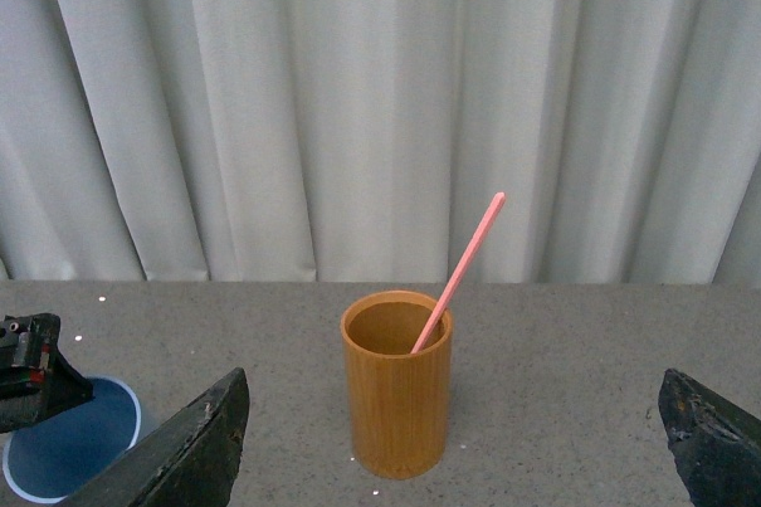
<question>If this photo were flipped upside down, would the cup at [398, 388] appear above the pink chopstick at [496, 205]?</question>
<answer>Yes.</answer>
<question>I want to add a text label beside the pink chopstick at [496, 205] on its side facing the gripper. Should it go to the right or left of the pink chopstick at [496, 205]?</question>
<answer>Left.</answer>
